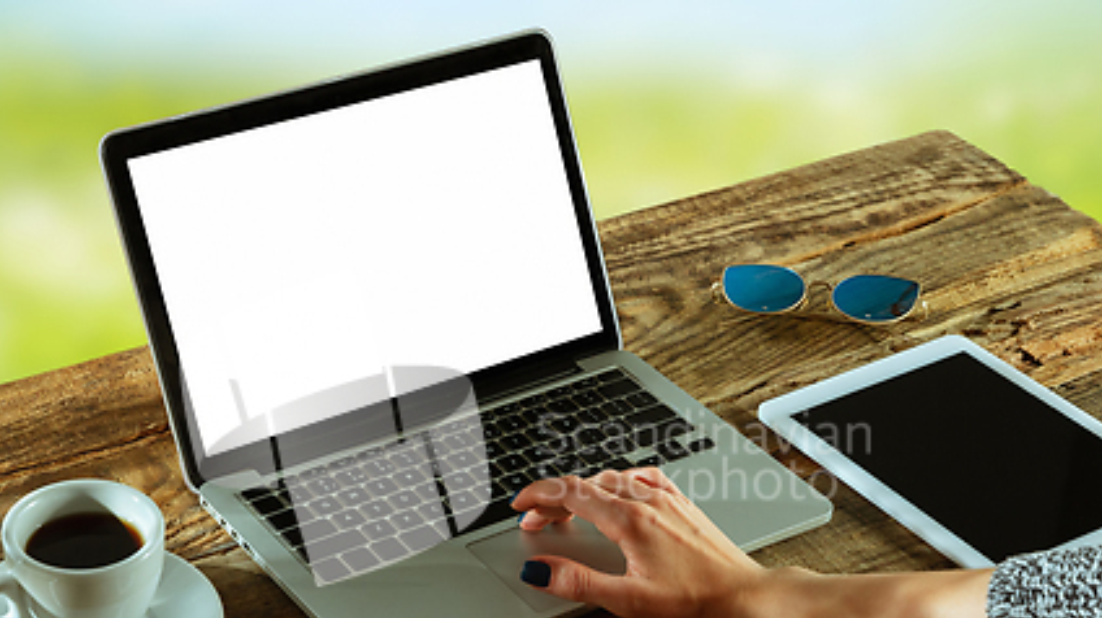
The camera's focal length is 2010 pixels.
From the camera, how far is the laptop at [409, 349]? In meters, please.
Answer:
That's 1.246 m.
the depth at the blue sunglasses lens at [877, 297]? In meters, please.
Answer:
1.393 m, roughly.
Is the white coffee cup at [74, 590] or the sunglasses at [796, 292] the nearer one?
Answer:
That's the white coffee cup.
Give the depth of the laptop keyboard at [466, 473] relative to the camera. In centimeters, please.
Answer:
Estimated at 119.7 cm.
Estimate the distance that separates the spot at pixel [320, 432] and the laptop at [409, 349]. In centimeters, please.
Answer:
~8.0 cm
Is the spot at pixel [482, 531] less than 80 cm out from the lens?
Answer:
nope
